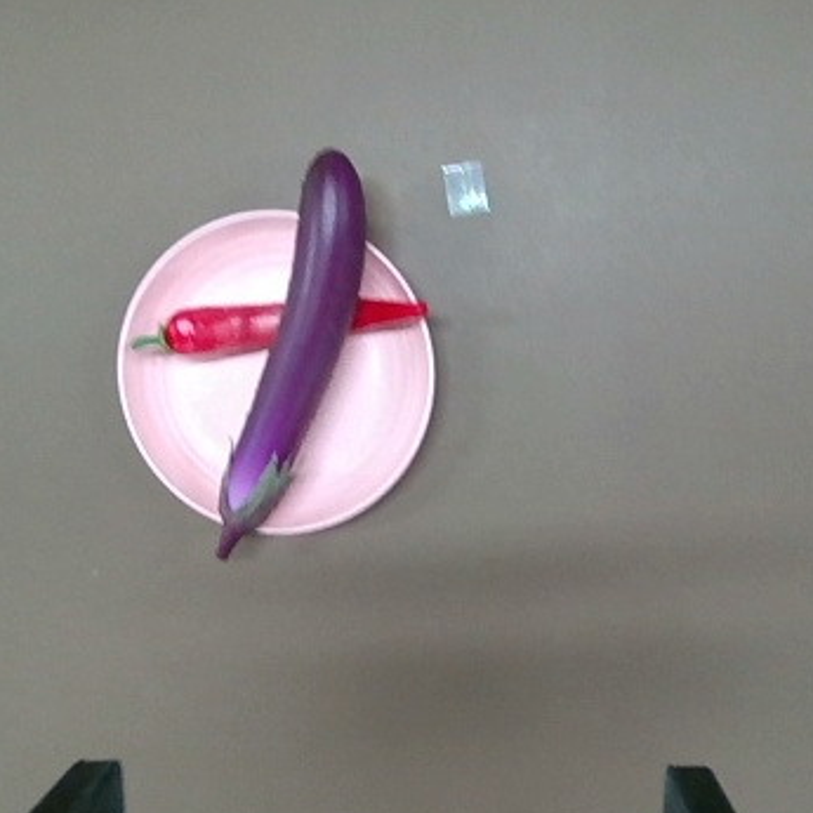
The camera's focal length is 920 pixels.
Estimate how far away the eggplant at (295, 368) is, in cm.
54.1
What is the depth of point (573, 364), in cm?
57.1
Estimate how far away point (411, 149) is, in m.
0.56
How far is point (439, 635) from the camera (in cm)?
59.5
